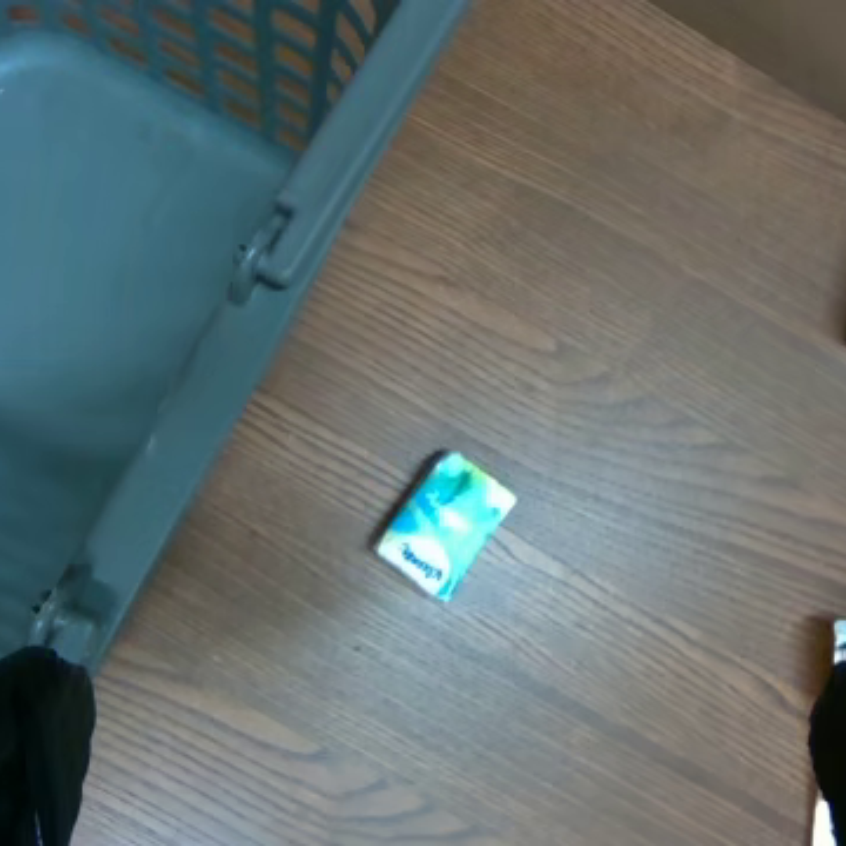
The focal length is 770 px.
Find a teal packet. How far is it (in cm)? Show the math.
Location: (452, 513)
Edge pixels: (408, 577), (480, 470)
Span in pixels = sqrt((480 - 408)^2 + (577 - 470)^2) = 129 px
Physical span ≈ 7.4 cm
Distance = focal length * physical span / span in pixels = 770 * 7.4 / 129 = 44.2 cm
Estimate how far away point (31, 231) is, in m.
0.43
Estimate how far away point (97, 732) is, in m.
0.42
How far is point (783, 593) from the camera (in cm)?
49.3
